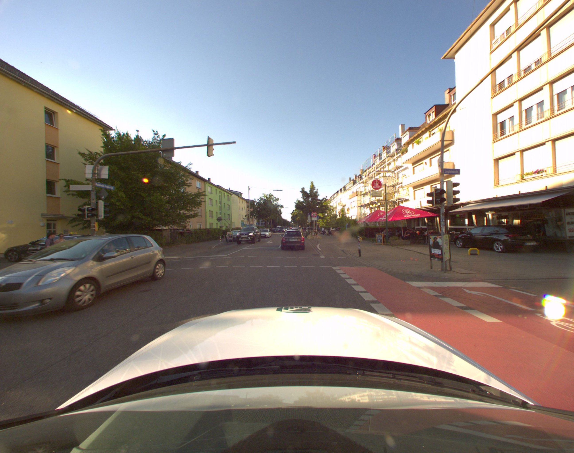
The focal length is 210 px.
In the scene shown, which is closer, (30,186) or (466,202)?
(466,202)

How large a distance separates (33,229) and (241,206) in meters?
61.6

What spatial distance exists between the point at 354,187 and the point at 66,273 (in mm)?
50259

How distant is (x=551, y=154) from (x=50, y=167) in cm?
3215

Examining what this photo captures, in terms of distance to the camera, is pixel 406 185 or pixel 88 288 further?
pixel 406 185

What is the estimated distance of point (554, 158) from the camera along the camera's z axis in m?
10.4

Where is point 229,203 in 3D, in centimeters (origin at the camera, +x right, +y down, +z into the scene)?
(-1787, -614, 6238)

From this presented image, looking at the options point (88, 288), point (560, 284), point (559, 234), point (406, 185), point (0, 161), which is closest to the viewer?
point (88, 288)

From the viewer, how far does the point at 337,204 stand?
225ft

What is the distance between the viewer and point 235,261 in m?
9.80

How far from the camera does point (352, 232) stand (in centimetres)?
2404

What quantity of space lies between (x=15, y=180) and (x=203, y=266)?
655 inches

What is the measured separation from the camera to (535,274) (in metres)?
6.53

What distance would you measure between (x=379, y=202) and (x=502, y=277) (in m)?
25.1

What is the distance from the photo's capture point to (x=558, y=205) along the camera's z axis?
35.1ft

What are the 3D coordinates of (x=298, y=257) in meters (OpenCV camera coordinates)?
(0.40, 1.72, 11.69)

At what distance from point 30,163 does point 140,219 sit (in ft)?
26.5

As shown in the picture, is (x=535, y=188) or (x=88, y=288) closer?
(x=88, y=288)

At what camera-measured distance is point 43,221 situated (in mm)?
16111

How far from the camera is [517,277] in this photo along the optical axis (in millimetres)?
6417

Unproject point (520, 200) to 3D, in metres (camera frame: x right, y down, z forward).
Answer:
(11.44, -1.23, 10.72)

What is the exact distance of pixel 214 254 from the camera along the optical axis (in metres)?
13.8

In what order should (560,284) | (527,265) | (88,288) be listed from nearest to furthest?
(88,288)
(560,284)
(527,265)
